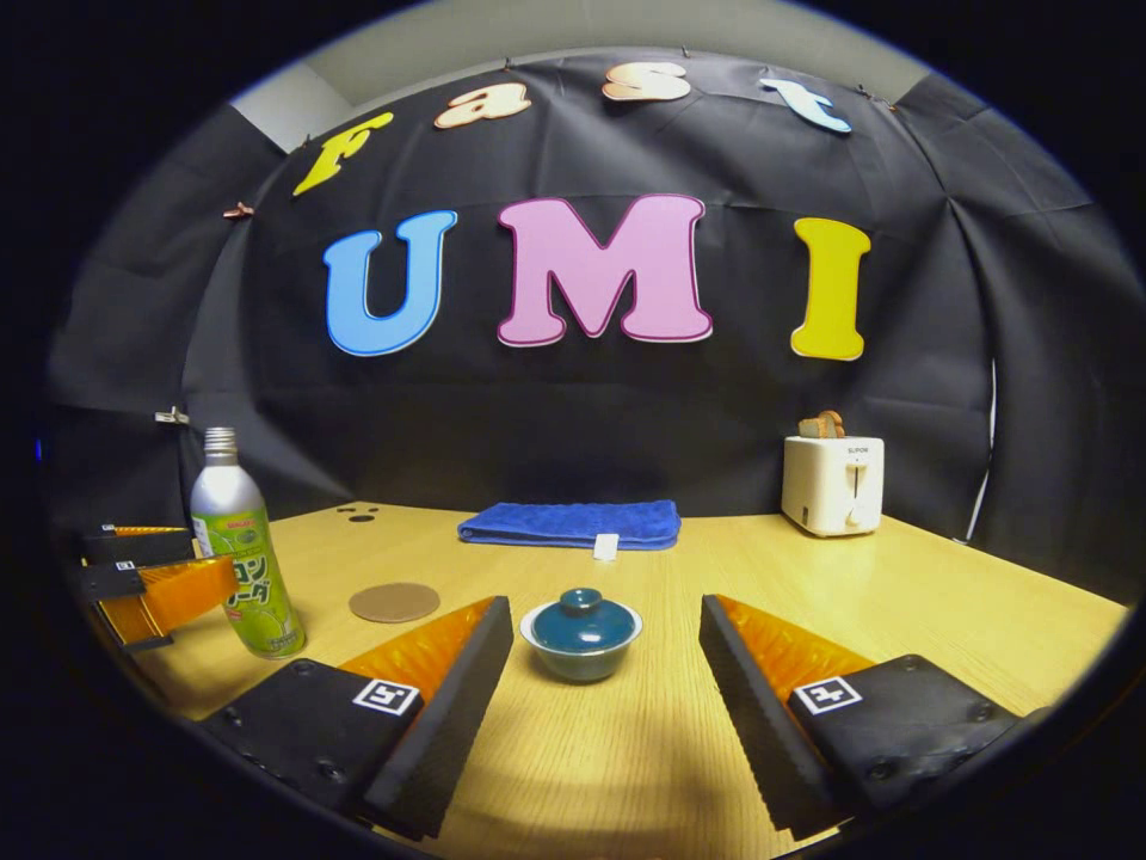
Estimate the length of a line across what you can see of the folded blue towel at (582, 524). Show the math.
True span ≈ 36.4 cm
Edge pixels: (458, 524), (681, 524)
Apparent span = 681 − 458 = 223 px
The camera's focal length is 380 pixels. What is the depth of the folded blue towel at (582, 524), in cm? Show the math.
Distance from the camera = focal length × true span ÷ apparent span = 380 × 36.4 ÷ 223 = 62.0 cm
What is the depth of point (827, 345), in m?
0.602
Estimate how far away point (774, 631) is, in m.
0.107
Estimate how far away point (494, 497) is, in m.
0.745
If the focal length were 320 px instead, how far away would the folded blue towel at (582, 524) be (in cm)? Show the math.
Distance from the camera = focal length × true span ÷ apparent span = 320 × 36.4 ÷ 223 = 52.2 cm
